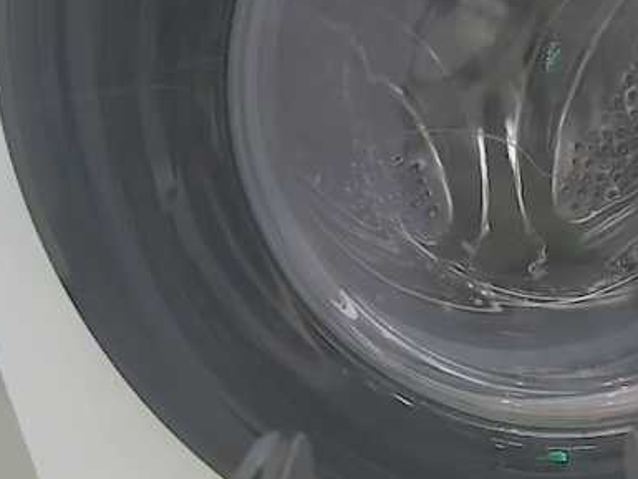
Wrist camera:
What's the length of the vector from the spot at pixel (x=461, y=416) to the spot at pixel (x=547, y=448), in inches? 1.9 inches.
Seen from the camera, which is farther off, the spot at pixel (x=63, y=24) or the spot at pixel (x=461, y=416)? The spot at pixel (x=461, y=416).
Straight-line distance, the spot at pixel (x=25, y=43) to the spot at pixel (x=504, y=400), in inches? 11.1 inches.
